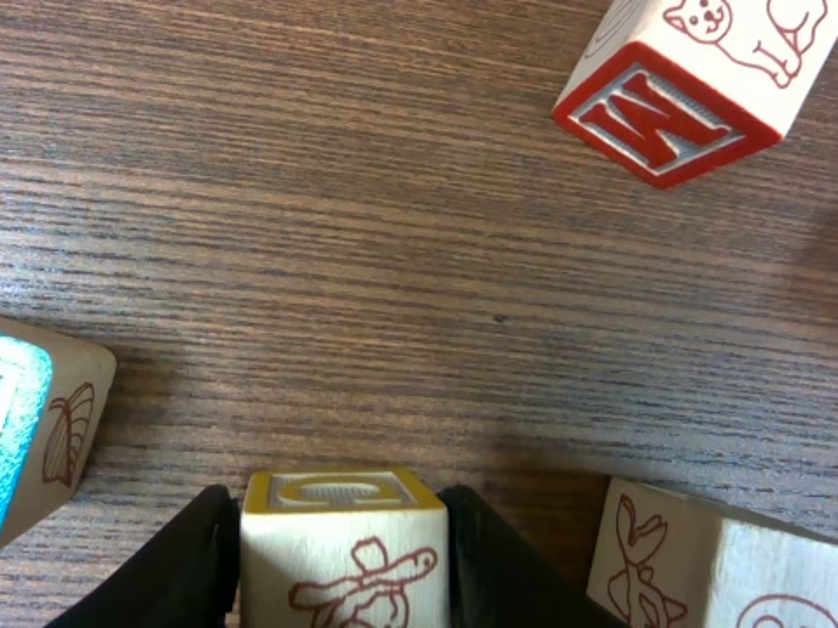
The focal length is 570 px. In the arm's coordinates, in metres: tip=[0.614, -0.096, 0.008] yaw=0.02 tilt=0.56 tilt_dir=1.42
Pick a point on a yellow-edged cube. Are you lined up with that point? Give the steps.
Yellow-edged cube: at (344, 567)
Where the gripper would land: (340, 515)
Offset right in the picture ≈ -0.001 m
Offset up in the picture ≈ -0.002 m
Picture right, in the arm's axes = (cos(yaw), sin(yaw)) = (cos(0.02), sin(0.02)) = (1.000, 0.020)
Picture up, in the arm's axes = (-sin(yaw), cos(yaw)) = (-0.020, 1.000)
Move = offset right · picture right + offset up · picture up = -0.001 · (1.000, 0.020) + (-0.002) · (-0.020, 1.000) = (-0.001, -0.002) m
Target = tip + move = (0.614, -0.096) + (-0.001, -0.002) = (0.613, -0.098) m
Length of the move = √((-0.001)² + (-0.002)²) = 0.002 m
Lined up (within 0.02 m)? 0.002 < 0.02, so yes
